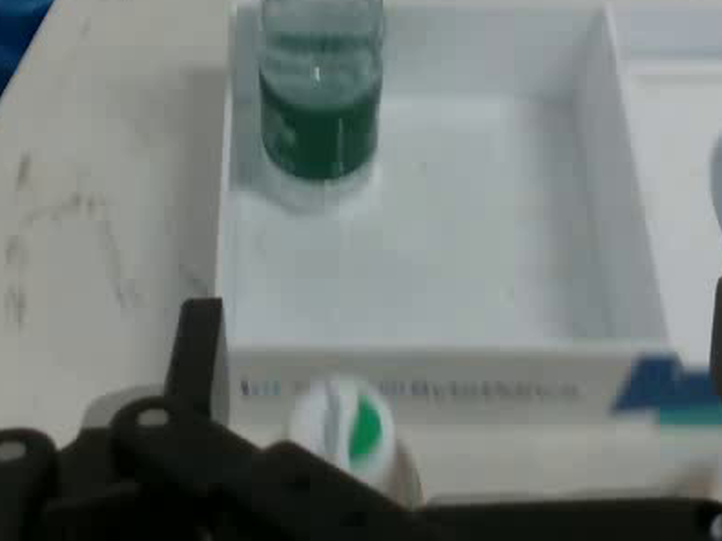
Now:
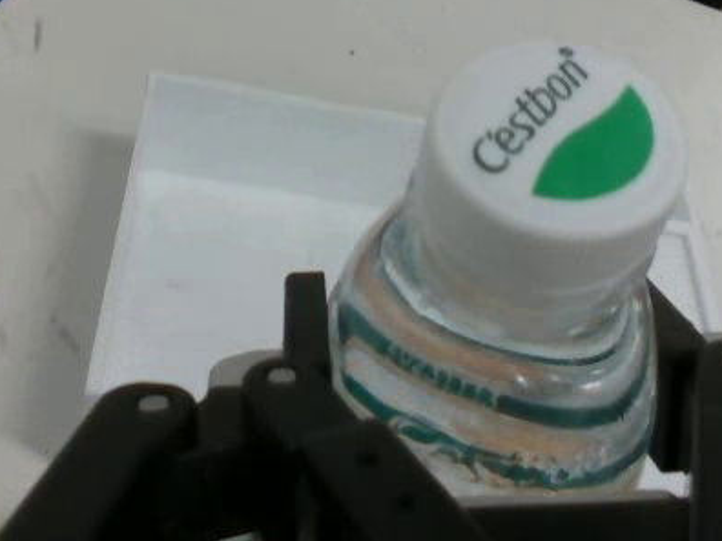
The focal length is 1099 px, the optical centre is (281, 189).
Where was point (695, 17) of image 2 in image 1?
out of view
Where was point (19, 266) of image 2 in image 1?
[140, 219]
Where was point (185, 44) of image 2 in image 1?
out of view
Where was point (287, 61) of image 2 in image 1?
out of view
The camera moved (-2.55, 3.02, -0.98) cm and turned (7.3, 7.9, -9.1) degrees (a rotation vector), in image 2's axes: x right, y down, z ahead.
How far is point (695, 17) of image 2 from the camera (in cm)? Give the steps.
Same point in image 1: out of view, so can't triangulate
Depth by eye ≈ 84.5 cm
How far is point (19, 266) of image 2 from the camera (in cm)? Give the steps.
Same point in image 1: (140, 219)
Lens distortion: small
With the camera's turn undone = (140, 219) rotated by (-7.3, -7.9, 9.1) degrees = (-34, 327)
Parallax in y = 327 - 266 = 61 px
Pixels from centre = 327 - 189 = 138 px
Depth = (focal length * move down - pixels from centre * move ahead) / parallax = (1099 * 3.02 - 138 * (-0.98)) / 61 = (3318.98 - (-135.24)) / 61 = 3454.22 / 61 = 56.6 cm
